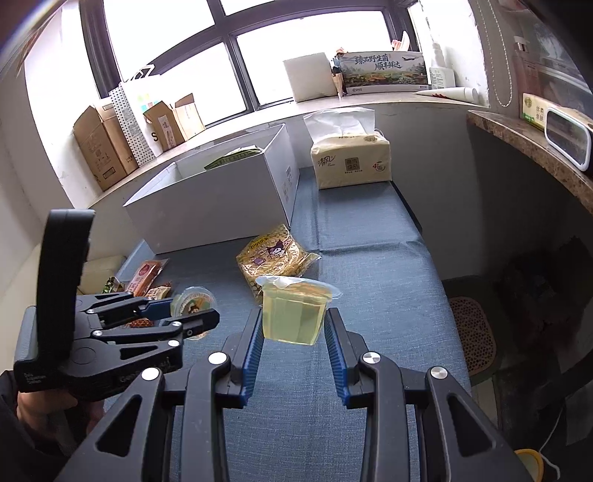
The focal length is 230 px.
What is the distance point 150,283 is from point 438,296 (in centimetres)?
40.4

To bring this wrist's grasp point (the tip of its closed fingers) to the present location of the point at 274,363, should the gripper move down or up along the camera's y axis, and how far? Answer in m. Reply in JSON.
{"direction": "down", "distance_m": 0.060}

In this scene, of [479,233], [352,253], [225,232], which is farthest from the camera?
[479,233]

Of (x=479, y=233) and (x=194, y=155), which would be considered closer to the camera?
(x=194, y=155)

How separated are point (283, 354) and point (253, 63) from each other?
1104 mm

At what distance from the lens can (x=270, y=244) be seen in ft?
0.937

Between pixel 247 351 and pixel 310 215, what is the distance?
28.5cm

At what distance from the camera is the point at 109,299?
16.1cm

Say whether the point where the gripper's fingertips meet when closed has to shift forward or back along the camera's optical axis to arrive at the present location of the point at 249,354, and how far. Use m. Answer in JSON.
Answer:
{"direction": "back", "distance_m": 0.048}

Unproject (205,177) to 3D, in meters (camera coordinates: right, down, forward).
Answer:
(-0.117, -0.107, 0.280)

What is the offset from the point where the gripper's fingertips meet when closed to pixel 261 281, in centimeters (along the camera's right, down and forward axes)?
(-1.9, -2.2, 0.1)

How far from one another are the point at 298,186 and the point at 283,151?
8.9 cm

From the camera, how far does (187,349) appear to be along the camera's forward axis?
0.221 metres

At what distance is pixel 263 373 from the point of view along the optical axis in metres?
0.184

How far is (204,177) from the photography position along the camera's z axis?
281 mm

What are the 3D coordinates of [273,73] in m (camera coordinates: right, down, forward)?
(-0.082, -0.812, 0.771)

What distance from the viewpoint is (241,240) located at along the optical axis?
13.63 inches

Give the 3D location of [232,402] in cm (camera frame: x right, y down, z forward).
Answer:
(-2.0, 4.9, 6.3)

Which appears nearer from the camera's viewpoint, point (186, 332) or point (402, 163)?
point (186, 332)

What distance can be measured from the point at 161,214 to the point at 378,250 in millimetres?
333

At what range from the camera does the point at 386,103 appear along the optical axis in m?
0.371

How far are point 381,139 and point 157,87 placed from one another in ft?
3.508

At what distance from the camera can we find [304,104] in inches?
23.49

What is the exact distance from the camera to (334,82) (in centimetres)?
61.8

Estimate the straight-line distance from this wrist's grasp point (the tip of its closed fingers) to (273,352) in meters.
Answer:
0.089

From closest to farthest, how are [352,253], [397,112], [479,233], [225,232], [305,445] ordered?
[305,445] < [352,253] < [225,232] < [397,112] < [479,233]

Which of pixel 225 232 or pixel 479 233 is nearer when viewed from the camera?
pixel 225 232
